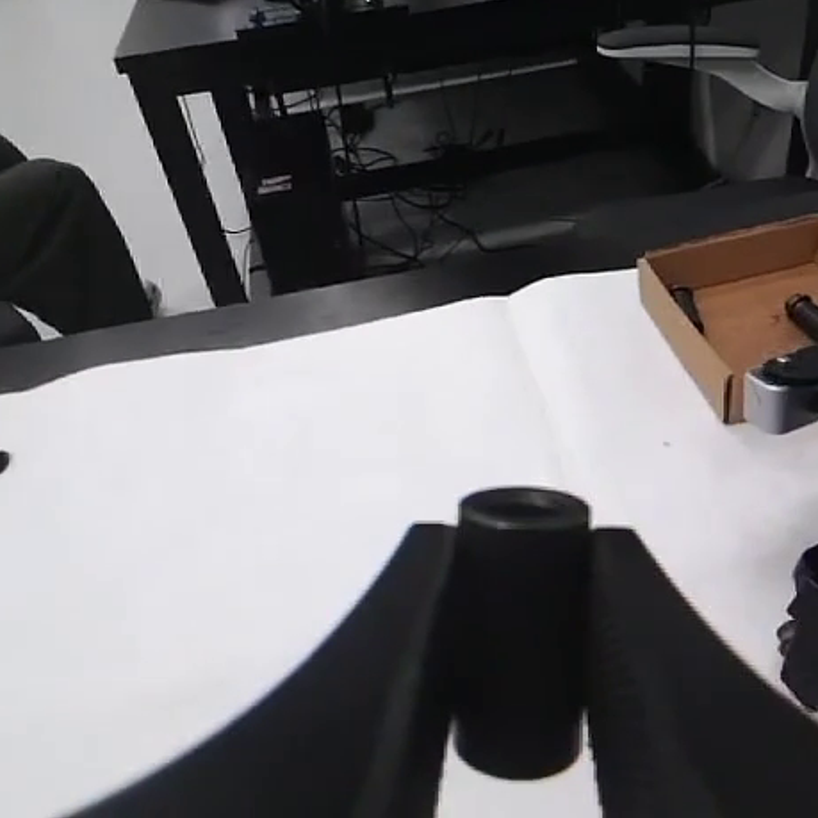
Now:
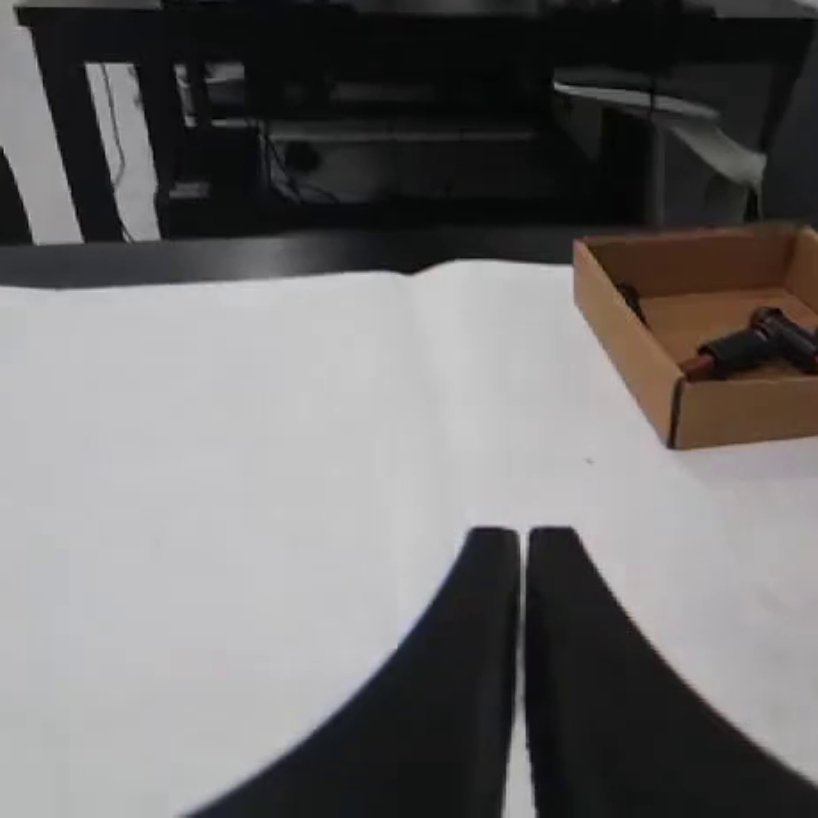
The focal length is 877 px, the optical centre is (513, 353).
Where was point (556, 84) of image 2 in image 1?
[600, 48]
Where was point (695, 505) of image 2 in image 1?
[749, 469]
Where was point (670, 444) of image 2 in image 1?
[725, 421]
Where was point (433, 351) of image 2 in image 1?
[536, 363]
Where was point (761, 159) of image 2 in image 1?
[802, 88]
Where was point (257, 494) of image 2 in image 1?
[432, 495]
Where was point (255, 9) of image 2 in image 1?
[318, 24]
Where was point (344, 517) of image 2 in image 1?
hidden
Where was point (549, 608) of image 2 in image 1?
on the gripper
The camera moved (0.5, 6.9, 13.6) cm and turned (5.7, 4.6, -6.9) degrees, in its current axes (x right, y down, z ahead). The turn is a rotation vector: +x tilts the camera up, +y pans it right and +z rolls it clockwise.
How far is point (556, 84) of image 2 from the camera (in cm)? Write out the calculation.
Match in image 1: (600, 48)
Lens distortion: small
Corrected for the turn = (600, 48) rotated by (-5.7, -4.6, 6.9) degrees = (558, 152)
Parallax in y = 152 - 84 = 68 px
Pixels from centre = 152 - 353 = -201 px
Depth = (focal length × move down - pixels from centre × move ahead) / parallax = (877 × 6.9 - (-201) × 13.6) / 68 = (6051.3 - (-2733.6)) / 68 = 8784.9 / 68 = 129.2 cm
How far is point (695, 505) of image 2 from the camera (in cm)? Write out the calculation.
Match in image 1: (749, 469)
Lens distortion: small
Corrected for the turn = (749, 469) rotated by (-5.7, -4.6, 6.9) degrees = (658, 580)
Parallax in y = 580 - 505 = 75 px
Pixels from centre = 580 - 353 = 227 px
Depth = (focal length × move down - pixels from centre × move ahead) / parallax = (877 × 6.9 - 227 × 13.6) / 75 = (6051.3 - 3087.2) / 75 = 2964.1 / 75 = 39.5 cm
